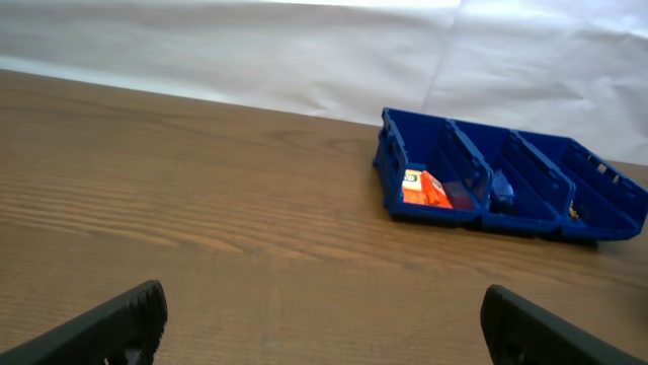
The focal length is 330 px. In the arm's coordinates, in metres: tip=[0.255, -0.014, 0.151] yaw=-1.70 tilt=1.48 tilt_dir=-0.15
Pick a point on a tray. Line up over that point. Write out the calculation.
Tray: pixel (506, 188)
Going straight down, the gripper lands: below the picture
Offset right in the picture ≈ 0.250 m
Offset up in the picture ≈ 0.307 m
Picture right, in the arm's axes = (cos(yaw), sin(yaw)) = (cos(-1.70), sin(-1.70)) = (-0.129, -0.992)
Picture up, in the arm's axes = (-sin(yaw), cos(yaw)) = (0.992, -0.129)
Move = offset right * picture right + offset up * picture up = 0.250 * (-0.129, -0.992) + 0.307 * (0.992, -0.129) = (0.272, -0.288) m
Goal = tip + move = (0.255, -0.014) + (0.272, -0.288) = (0.527, -0.302) m
Distance to move = sqrt(0.272^2 + (-0.288)^2) = 0.396 m
Lined up before the move (within 0.02 m)? 0.396 >= 0.02, so no
